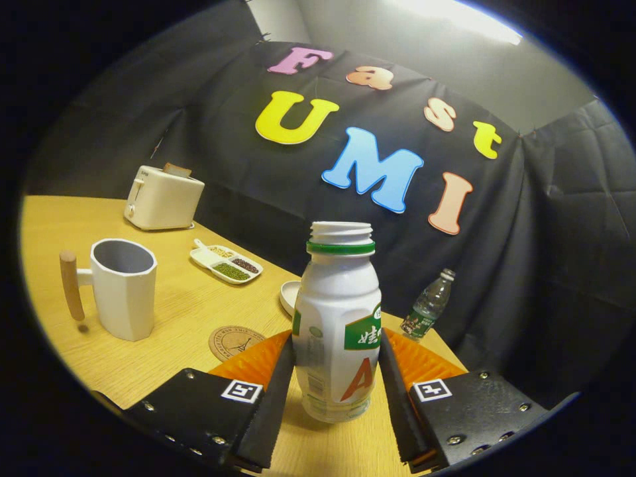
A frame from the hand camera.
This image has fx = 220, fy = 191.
<question>I'm trying to figure out how much farther back the white toaster at (163, 197) is than the round coaster at (235, 342). Any idea? In inches, please. Digits only.</question>
<answer>9.6</answer>
<question>Find out if point (233, 187) is farther than 20 in from the camera</question>
<answer>Yes.</answer>
<question>Let me know the depth of the pale wooden table at (175, 311). In inches, please. Digits only.</question>
<answer>10.8</answer>
<question>Is it the case that point (502, 346) lies farther from the camera than point (220, 153)?</question>
<answer>No.</answer>
<question>Is the gap between the camera and point (239, 290) smaller than 7.9 in?</question>
<answer>No.</answer>
<question>Tell me how far it is between the round coaster at (235, 342) and the white toaster at (163, 197). In inches, please. Digits only.</question>
<answer>20.4</answer>
